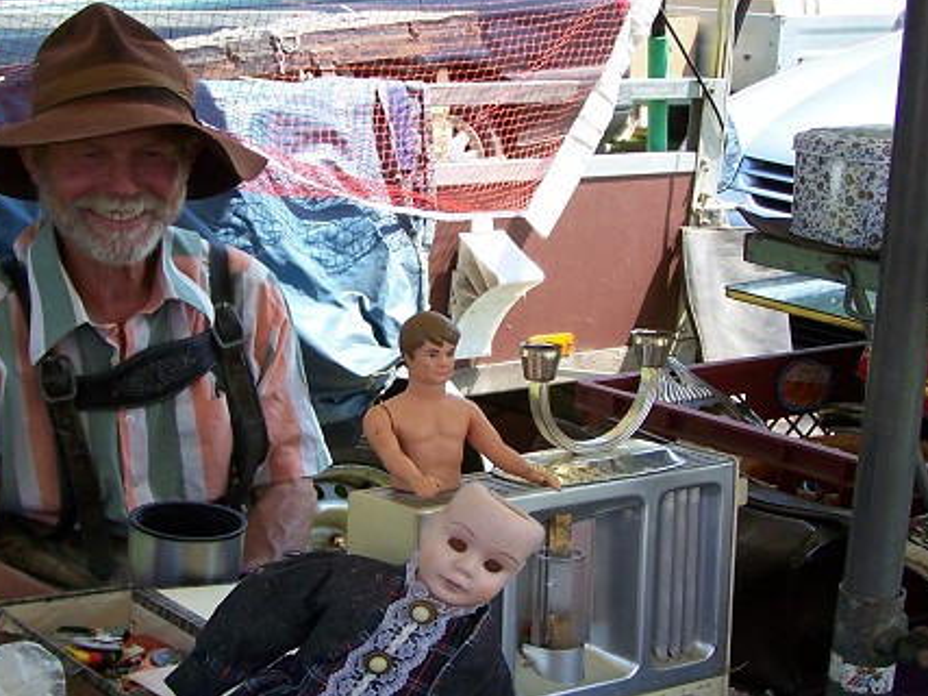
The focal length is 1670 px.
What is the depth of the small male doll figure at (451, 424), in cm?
187.5
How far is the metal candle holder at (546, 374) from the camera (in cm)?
192.6
